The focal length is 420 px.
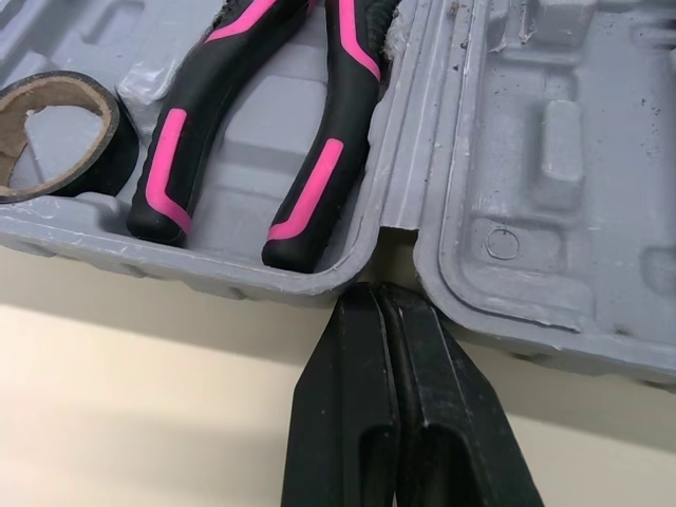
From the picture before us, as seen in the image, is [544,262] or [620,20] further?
[620,20]

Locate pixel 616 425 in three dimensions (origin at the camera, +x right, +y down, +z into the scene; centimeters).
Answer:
(5.7, 3.5, 8.6)

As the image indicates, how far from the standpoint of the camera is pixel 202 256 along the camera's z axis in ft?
0.273

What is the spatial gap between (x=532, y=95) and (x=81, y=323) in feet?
0.436

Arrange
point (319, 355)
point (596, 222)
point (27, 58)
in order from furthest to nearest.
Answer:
point (27, 58) → point (596, 222) → point (319, 355)

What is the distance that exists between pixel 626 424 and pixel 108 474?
11.0 cm

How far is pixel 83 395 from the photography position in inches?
3.87

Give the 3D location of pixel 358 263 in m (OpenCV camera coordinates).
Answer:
(0.004, 0.002, 0.079)

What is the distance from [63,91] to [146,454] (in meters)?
0.099

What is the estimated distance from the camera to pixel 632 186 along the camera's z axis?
0.327ft

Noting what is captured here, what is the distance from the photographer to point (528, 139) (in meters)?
0.107

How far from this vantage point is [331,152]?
93 mm

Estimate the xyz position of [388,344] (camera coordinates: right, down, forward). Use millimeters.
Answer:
(9, 16, 75)

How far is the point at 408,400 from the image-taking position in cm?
6.1

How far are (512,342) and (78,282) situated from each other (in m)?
0.106

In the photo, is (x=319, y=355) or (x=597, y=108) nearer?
(x=319, y=355)

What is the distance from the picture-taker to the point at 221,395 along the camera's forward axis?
3.76 inches

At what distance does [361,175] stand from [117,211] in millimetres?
58

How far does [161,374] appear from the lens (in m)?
0.099

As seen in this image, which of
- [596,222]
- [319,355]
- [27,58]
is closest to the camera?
[319,355]

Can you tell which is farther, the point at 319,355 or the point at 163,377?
the point at 163,377

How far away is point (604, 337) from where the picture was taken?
0.071 metres

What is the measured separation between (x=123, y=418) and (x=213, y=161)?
67 mm
